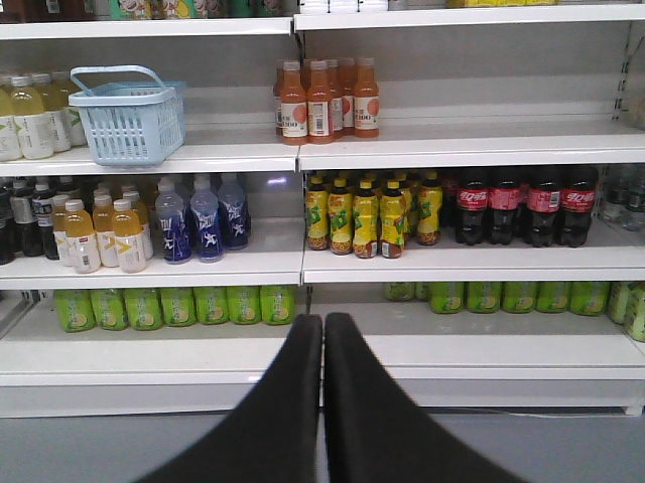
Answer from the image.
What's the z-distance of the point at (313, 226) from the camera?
about 133.8 centimetres
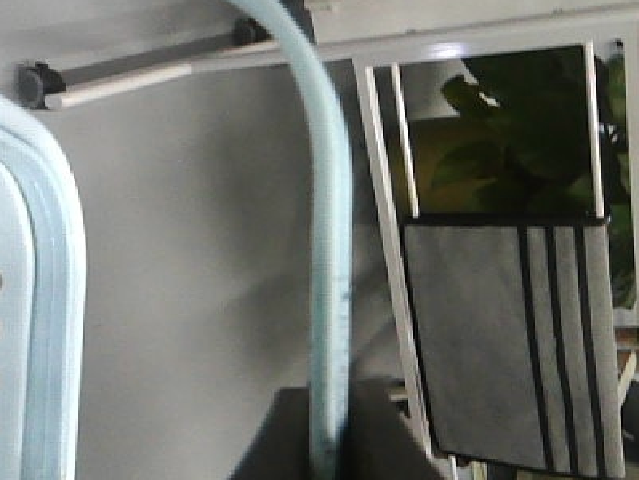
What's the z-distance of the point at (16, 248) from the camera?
about 26.9 centimetres
